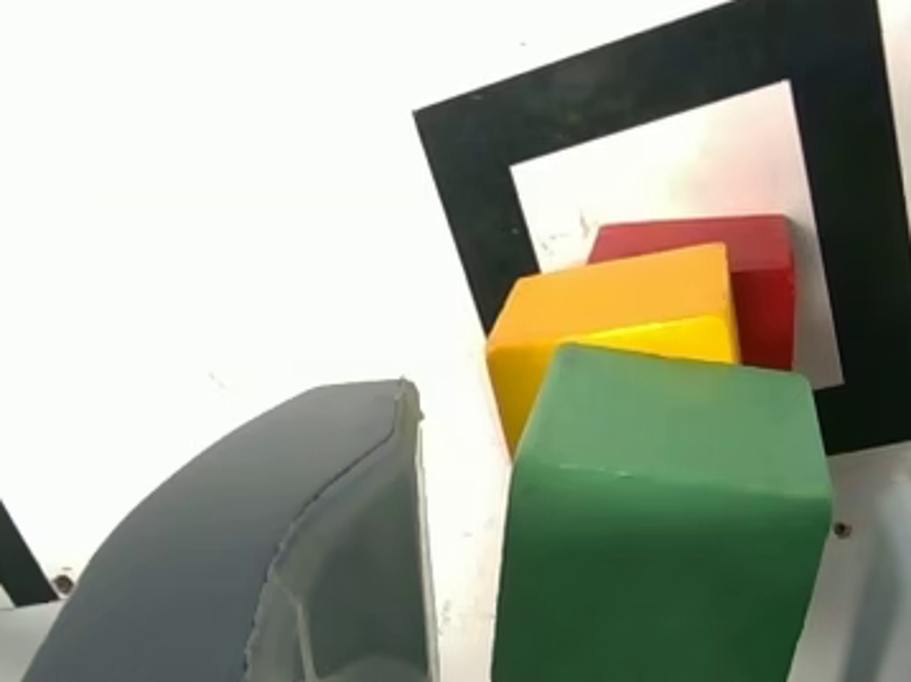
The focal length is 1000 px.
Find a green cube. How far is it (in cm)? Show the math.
Location: (660, 548)
Edge pixels: (507, 523), (821, 562)
Size in the image = √((821 - 507)² + (562 - 523)²) = 316 px
True size ≈ 3.9 cm
Depth = focal length · true size / size in the image = 1000 · 3.9 / 316 = 12.3 cm
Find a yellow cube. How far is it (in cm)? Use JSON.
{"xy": [619, 301], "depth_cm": 16.9}
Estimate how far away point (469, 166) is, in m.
0.230
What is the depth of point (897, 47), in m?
0.197
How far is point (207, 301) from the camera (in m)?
0.264
